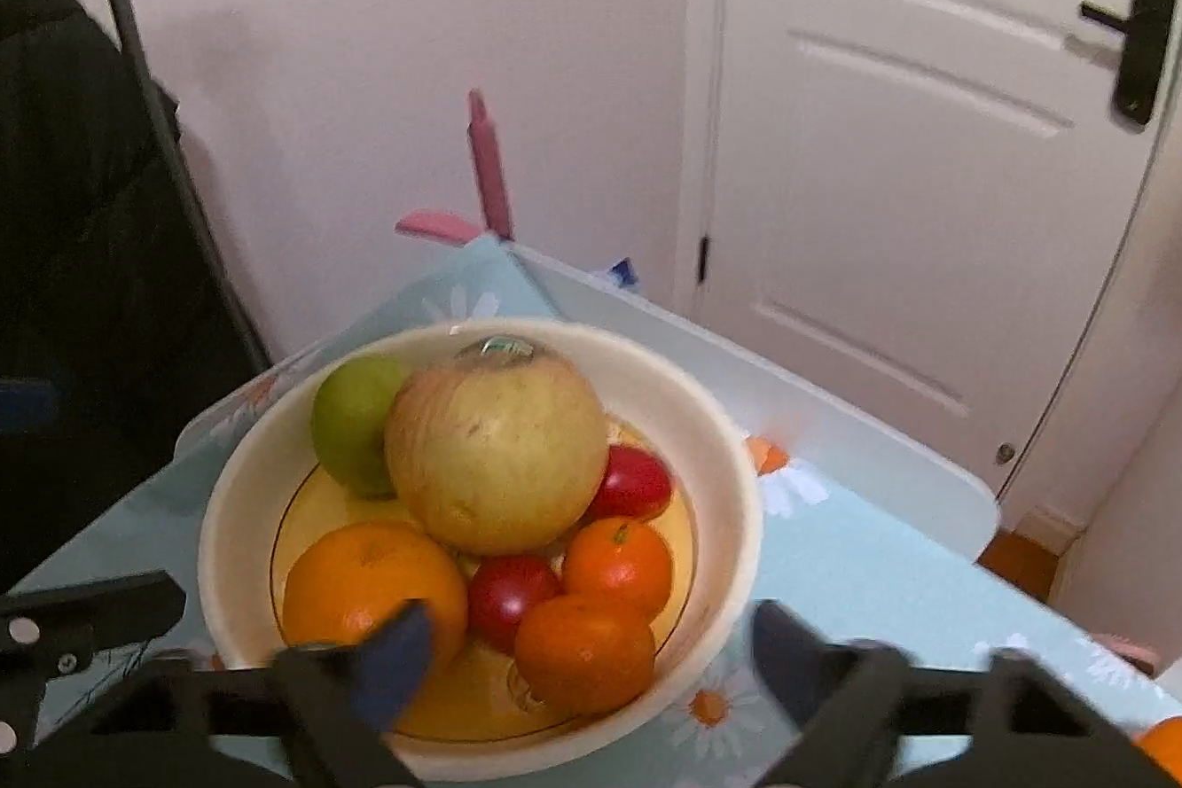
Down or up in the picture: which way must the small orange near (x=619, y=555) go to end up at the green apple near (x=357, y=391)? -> up
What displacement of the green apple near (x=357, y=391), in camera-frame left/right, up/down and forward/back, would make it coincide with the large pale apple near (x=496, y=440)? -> 58 mm right / 19 mm down / 48 mm back
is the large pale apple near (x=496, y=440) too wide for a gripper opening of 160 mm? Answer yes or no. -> no
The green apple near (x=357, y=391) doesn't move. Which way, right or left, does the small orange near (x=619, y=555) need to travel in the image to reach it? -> left
